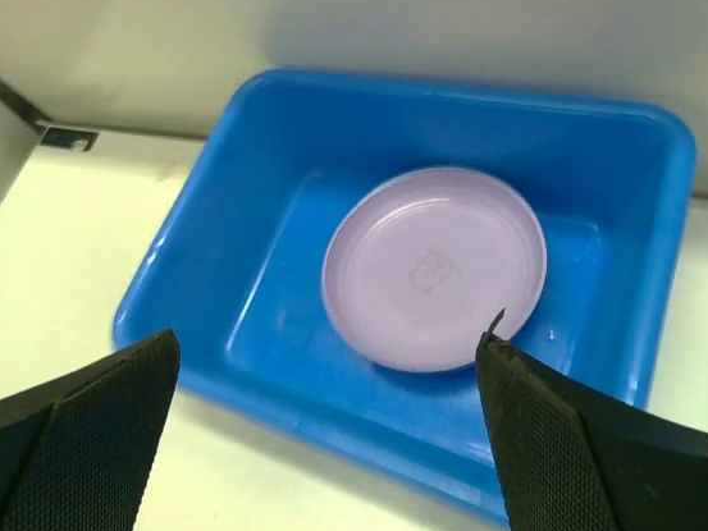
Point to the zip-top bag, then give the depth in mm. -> I can't see the zip-top bag here.
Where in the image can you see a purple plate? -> (434, 266)
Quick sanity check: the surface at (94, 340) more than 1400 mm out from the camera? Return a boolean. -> false
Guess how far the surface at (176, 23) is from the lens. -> 485 mm
